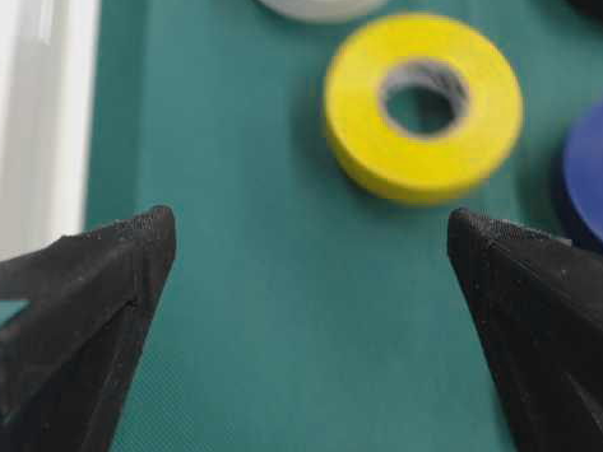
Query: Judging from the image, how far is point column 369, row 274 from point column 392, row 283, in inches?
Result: 0.4 inches
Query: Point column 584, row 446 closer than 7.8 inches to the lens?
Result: yes
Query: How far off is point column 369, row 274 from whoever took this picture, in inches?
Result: 12.0 inches
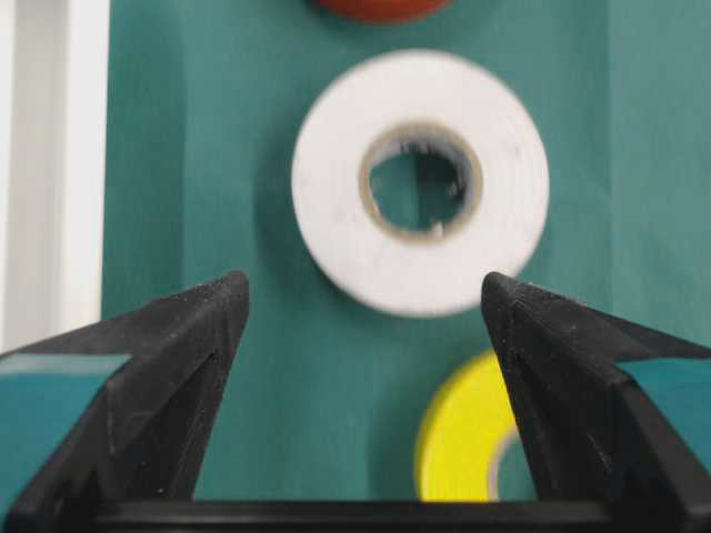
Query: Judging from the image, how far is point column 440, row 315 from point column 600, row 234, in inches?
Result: 2.3 inches
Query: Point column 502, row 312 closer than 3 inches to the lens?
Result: no
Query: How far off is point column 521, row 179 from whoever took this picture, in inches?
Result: 8.2 inches
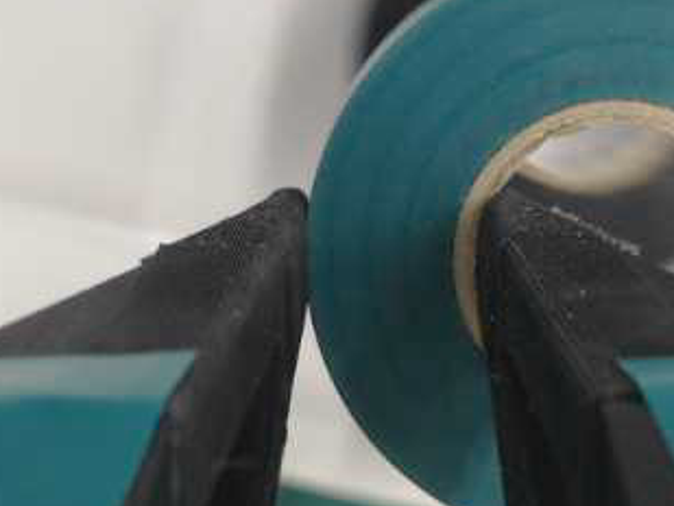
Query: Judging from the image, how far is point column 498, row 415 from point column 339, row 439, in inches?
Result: 2.8 inches
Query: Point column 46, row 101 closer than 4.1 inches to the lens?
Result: no
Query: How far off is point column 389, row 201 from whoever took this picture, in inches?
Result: 5.7 inches
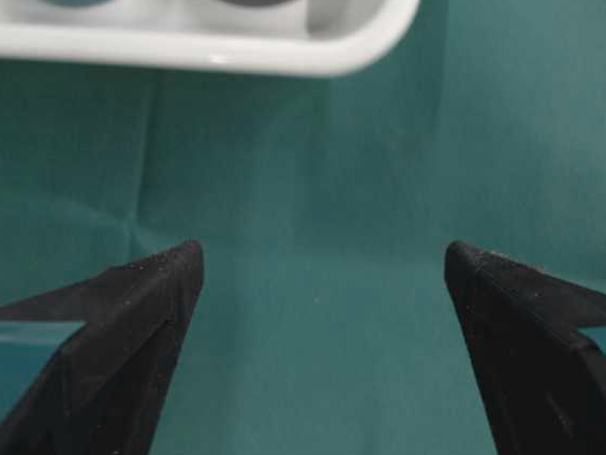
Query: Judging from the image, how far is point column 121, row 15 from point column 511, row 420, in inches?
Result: 8.5 inches
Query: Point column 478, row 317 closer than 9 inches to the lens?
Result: yes
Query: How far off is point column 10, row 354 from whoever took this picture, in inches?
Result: 3.7 inches
